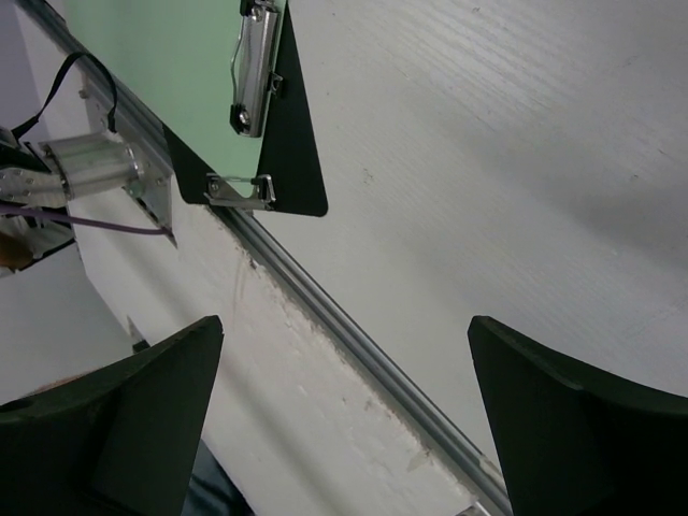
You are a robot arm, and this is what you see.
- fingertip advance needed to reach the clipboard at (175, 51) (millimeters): 271
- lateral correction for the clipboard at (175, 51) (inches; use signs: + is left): 5.4
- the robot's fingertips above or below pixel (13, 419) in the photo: above
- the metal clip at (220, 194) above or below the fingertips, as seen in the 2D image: above
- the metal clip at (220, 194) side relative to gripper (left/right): left
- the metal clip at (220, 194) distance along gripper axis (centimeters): 22.1
